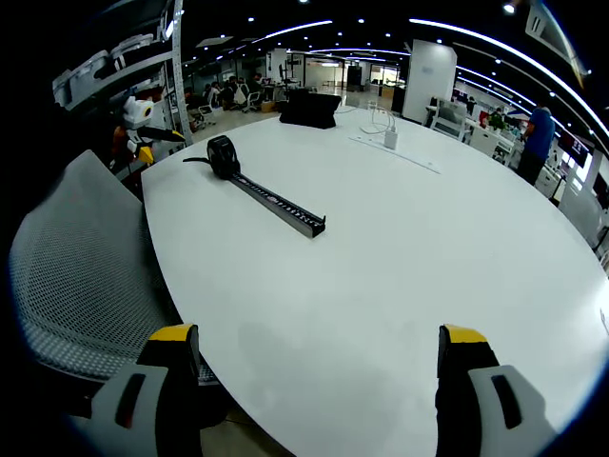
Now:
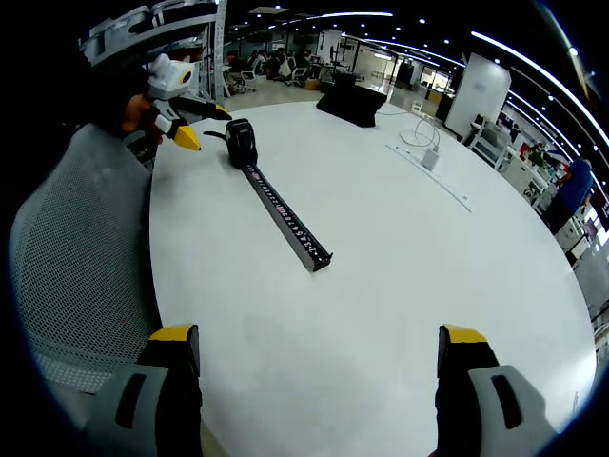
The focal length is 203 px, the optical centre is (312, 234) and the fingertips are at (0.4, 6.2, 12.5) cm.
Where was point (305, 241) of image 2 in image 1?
[300, 215]
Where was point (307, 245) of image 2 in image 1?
[302, 218]
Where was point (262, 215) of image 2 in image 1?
[255, 208]
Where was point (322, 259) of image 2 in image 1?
[317, 224]
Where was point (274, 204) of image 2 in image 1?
[265, 196]
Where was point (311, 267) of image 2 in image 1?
[310, 235]
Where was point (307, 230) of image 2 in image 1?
[299, 207]
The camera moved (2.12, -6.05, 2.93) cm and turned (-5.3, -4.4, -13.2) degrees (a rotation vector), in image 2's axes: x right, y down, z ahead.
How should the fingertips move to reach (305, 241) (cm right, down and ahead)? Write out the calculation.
Same point in image 1: (300, 215)
Lens distortion: small
With the camera's turn undone = (300, 215) rotated by (5.3, 4.4, 13.2) degrees = (322, 196)
Parallax in y = 196 - 241 = -45 px
Pixels from centre = 196 - 234 = -38 px
Depth = (focal length * move down - pixels from centre * move ahead) / parallax = (203 * (-6.05) - (-38) * 2.93) / (-45) = (-1228.15 - (-111.34)) / (-45) = -1116.81 / (-45) = 24.8 cm
Right of the camera = (x - centre x) * depth / focal length = (305 - 312) * 24.8 / 203 = -0.9 cm
Down from the camera = (y - centre y) * depth / focal length = (241 - 234) * 24.8 / 203 = 0.9 cm
Offset = (right, down, depth) - fingertips = (-0.9, 0.9, 24.8) - (0.4, 6.2, 12.5) = (-1.3, -5.3, 12.3) cm
Between the fingers? no
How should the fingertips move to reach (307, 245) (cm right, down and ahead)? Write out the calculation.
Same point in image 1: (302, 218)
Lens distortion: small
With the camera's turn undone = (302, 218) rotated by (5.3, 4.4, 13.2) degrees = (324, 199)
Parallax in y = 199 - 245 = -46 px
Pixels from centre = 199 - 234 = -35 px
Depth = (focal length * move down - pixels from centre * move ahead) / parallax = (203 * (-6.05) - (-35) * 2.93) / (-46) = (-1228.15 - (-102.55)) / (-46) = -1125.6 / (-46) = 24.5 cm
Right of the camera = (x - centre x) * depth / focal length = (307 - 312) * 24.5 / 203 = -0.6 cm
Down from the camera = (y - centre y) * depth / focal length = (245 - 234) * 24.5 / 203 = 1.3 cm
Offset = (right, down, depth) - fingertips = (-0.6, 1.3, 24.5) - (0.4, 6.2, 12.5) = (-1.0, -4.9, 12.0) cm
Between the fingers? no
